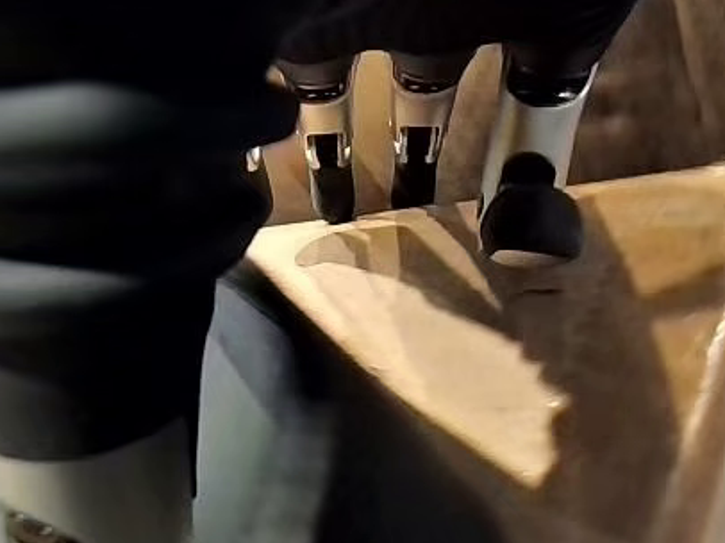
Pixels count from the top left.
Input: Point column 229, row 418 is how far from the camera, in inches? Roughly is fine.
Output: Looks like 5 inches.
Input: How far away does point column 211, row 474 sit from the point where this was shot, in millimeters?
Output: Roughly 126 millimeters from the viewpoint.
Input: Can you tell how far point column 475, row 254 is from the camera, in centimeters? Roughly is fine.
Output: Roughly 15 centimeters.
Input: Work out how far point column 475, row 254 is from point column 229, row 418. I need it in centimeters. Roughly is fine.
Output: Roughly 8 centimeters.
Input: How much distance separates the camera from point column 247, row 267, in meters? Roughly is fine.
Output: It's 0.16 meters away.
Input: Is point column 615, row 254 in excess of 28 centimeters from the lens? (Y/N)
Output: N
